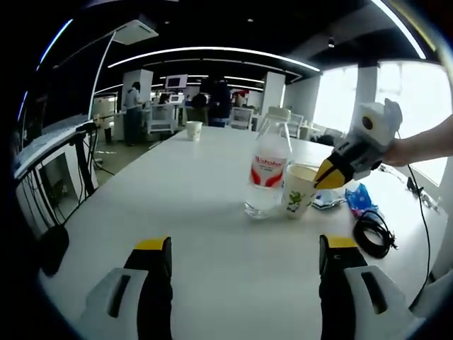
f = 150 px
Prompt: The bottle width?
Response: approx. 0.048 meters

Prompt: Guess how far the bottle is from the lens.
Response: approx. 0.195 meters

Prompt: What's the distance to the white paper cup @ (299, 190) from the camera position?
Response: approx. 0.224 meters

